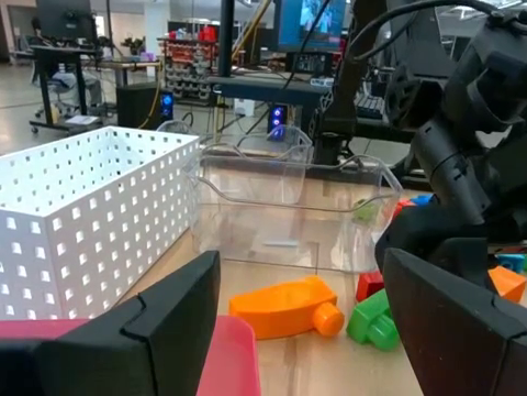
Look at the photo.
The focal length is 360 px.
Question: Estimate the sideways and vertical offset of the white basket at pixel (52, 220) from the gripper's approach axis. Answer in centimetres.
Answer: left by 16.8 centimetres; down by 4.3 centimetres

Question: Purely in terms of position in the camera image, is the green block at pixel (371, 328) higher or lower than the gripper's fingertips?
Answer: lower

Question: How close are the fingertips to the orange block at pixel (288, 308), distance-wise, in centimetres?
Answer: 21.9 centimetres

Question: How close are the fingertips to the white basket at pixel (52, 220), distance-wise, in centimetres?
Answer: 21.9 centimetres

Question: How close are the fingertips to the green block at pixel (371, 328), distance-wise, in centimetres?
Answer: 23.4 centimetres

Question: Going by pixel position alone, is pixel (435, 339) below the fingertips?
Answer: yes

